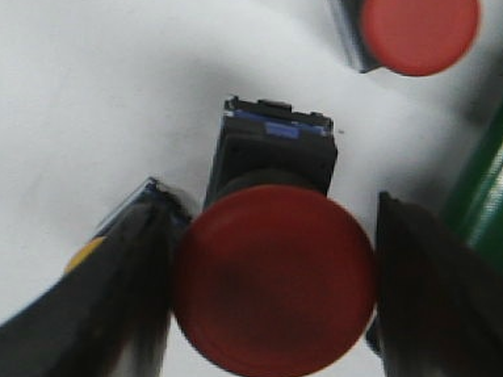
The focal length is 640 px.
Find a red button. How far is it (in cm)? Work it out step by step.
Pixel: (275, 293)
Edges: (174, 282), (374, 282)
Apparent size = 374 - 174 = 200 px
Physical size: about 3.7 cm
Depth = focal length * physical size / apparent size = 640 * 3.7 / 200 = 11.8 cm
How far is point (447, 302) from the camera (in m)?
0.087
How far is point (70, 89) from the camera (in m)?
0.275
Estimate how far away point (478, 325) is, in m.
0.078
